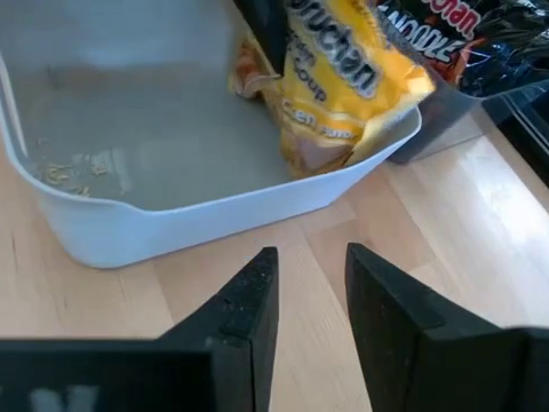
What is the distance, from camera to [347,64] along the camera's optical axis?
0.184m

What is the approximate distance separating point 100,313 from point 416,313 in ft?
0.512

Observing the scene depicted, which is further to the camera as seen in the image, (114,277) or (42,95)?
(42,95)

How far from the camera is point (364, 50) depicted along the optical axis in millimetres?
177

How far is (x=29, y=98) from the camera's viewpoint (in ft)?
0.678

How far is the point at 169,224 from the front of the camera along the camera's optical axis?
0.158m

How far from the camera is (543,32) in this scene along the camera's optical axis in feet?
0.811

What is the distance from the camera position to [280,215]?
0.225 meters

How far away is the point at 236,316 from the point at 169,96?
0.701 ft

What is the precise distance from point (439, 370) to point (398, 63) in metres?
0.157

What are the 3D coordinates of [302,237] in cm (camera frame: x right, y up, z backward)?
(1.8, -2.0, -23.9)

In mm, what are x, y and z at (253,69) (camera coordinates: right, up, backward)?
(-14, 91, -248)

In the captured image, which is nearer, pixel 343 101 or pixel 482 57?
pixel 343 101

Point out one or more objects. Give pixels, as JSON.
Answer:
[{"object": "clear bin", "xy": [192, 196]}]

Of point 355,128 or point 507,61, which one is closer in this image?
point 355,128

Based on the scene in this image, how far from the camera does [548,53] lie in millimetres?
264

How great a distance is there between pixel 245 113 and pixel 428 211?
16.2 cm

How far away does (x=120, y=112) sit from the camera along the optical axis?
9.06 inches
